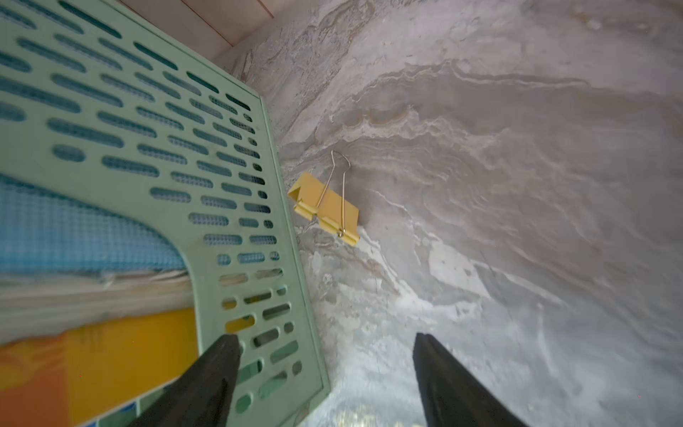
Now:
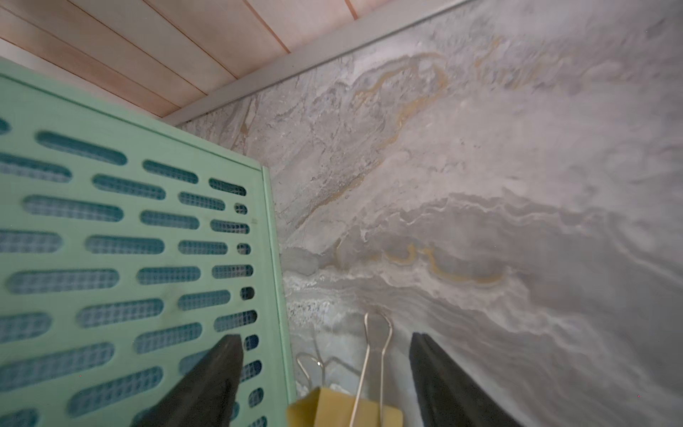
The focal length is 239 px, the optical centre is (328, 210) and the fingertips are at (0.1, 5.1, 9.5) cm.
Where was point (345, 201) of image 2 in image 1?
[318, 102]
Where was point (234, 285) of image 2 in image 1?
[248, 159]
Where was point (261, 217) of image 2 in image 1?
[262, 126]
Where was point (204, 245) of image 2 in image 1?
[227, 130]
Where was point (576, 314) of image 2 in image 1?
[439, 116]
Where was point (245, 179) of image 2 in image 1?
[249, 100]
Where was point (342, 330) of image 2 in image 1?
[321, 180]
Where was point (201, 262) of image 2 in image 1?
[226, 138]
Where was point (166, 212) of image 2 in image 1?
[202, 103]
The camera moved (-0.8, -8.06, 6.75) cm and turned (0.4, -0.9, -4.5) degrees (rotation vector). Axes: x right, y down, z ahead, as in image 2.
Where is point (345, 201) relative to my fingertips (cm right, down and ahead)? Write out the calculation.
Match in image 1: (318, 102)
Lens distortion: small, but non-square pixels can throw off triangulation
Estimated depth ≈ 13.8 cm
Right of the camera = (x − centre x) × depth ÷ focal length = (345 − 328) × 13.8 ÷ 239 = 1.0 cm
Down from the camera = (y − centre y) × depth ÷ focal length = (201 − 210) × 13.8 ÷ 239 = -0.5 cm
From the fingertips = (right, down, depth) − fingertips = (1.0, -0.5, 13.8) − (0.1, 5.1, 9.5) = (0.9, -5.6, 4.3) cm
Would closing now pinch that exact spot? no
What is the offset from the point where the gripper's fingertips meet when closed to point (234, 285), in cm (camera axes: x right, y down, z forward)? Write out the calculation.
Match in image 1: (248, 159)
Lens distortion: small, but non-square pixels can throw off triangulation
Estimated depth ≈ 12.9 cm
Right of the camera ≈ -5.1 cm
Down from the camera ≈ 3.7 cm
From the fingertips = (right, down, depth) − fingertips = (-5.1, 3.7, 12.9) − (0.1, 5.1, 9.5) = (-5.2, -1.4, 3.4) cm
Would closing now pinch that exact spot? no
